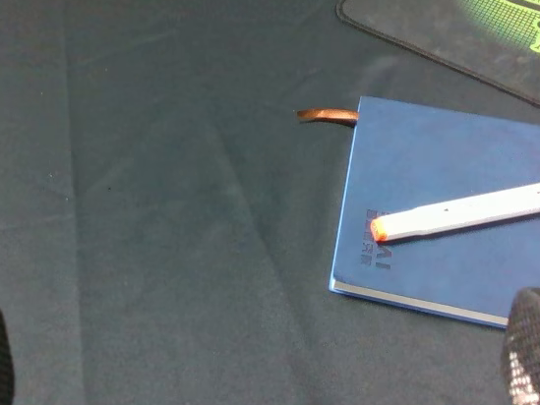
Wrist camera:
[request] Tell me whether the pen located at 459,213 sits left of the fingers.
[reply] no
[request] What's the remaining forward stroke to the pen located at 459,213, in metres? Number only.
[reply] 0.233
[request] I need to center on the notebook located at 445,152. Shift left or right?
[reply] right
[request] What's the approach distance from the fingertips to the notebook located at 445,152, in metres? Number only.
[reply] 0.284
